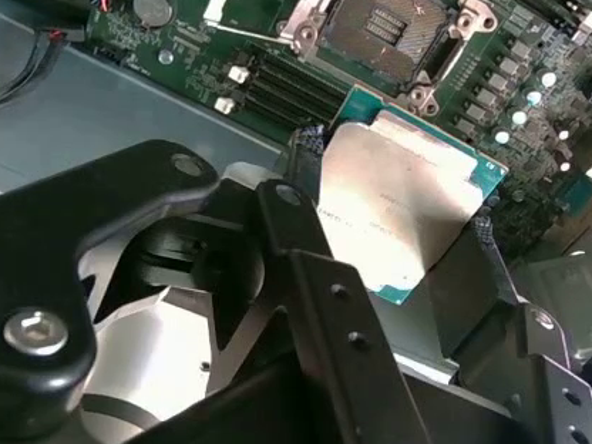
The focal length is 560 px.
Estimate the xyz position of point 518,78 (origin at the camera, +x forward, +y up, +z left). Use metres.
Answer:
(0.310, 0.081, -0.126)

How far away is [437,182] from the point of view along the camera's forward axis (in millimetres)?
143

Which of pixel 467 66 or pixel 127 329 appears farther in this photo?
pixel 127 329

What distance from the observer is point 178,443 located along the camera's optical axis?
0.062 m

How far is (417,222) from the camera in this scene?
15.0 cm

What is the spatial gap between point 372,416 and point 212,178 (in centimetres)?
5.6

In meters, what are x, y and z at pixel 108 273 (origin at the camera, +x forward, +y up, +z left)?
(0.091, -0.008, 0.029)

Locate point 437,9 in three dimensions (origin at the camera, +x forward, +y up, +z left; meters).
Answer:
(0.292, 0.112, -0.075)

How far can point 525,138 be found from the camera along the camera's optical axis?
329 mm

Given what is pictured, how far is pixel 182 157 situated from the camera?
0.107 metres

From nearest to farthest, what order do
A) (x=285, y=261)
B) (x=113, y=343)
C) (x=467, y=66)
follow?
(x=285, y=261)
(x=467, y=66)
(x=113, y=343)

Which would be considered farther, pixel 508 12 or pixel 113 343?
pixel 113 343

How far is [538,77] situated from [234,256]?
0.259m

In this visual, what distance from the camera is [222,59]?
0.323 m

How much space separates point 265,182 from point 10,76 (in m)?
0.217

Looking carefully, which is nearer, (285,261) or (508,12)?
(285,261)

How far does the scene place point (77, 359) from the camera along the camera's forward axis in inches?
2.51

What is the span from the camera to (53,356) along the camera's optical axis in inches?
2.47

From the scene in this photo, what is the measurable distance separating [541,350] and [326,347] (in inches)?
2.10

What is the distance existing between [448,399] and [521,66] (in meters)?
0.267

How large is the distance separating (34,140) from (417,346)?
19.9 centimetres

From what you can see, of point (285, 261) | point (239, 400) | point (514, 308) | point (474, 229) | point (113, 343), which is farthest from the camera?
point (113, 343)

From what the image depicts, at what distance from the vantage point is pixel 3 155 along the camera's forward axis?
0.233m
